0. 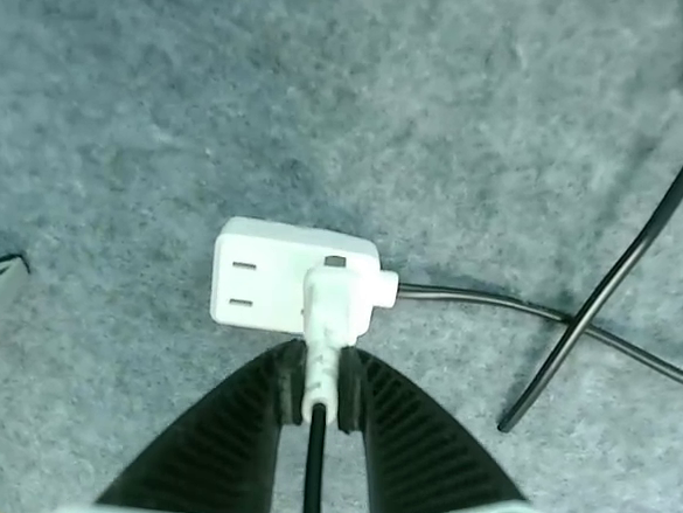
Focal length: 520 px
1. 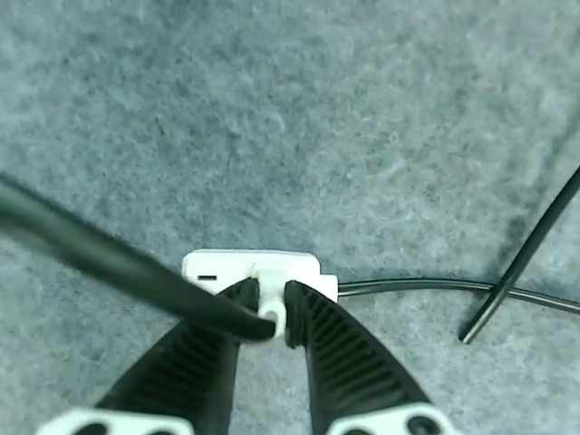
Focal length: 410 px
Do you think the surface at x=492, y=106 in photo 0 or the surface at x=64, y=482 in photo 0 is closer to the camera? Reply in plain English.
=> That's the surface at x=492, y=106 in photo 0.
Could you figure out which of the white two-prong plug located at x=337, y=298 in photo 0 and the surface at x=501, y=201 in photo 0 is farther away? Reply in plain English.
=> The surface at x=501, y=201 in photo 0 is the farther one.
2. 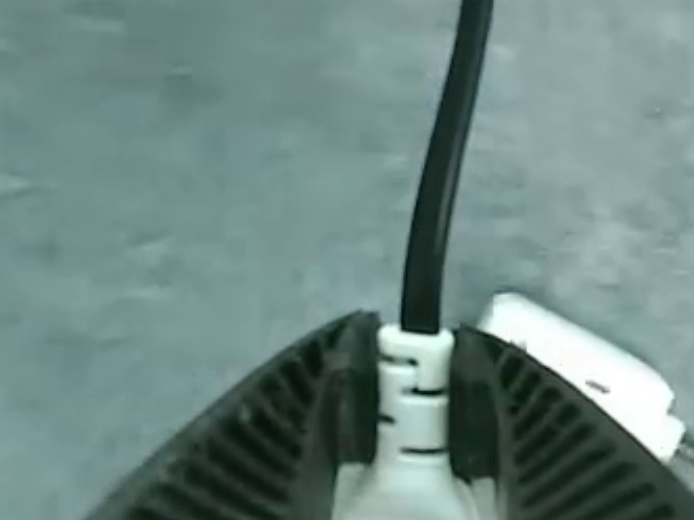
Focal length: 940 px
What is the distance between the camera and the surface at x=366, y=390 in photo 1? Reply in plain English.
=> The depth is 3.4 inches.
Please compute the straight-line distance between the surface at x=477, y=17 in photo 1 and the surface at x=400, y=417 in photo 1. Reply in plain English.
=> I get 5.3 inches.
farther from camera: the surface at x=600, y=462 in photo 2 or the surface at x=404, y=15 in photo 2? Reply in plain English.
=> Probably the surface at x=404, y=15 in photo 2.
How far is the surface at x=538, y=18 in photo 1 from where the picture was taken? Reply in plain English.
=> Approximately 5.7 inches.
